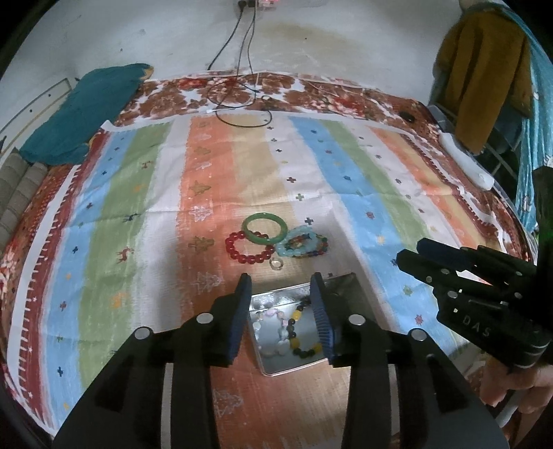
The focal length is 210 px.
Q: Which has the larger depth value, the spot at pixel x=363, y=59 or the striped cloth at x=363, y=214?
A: The spot at pixel x=363, y=59 is more distant.
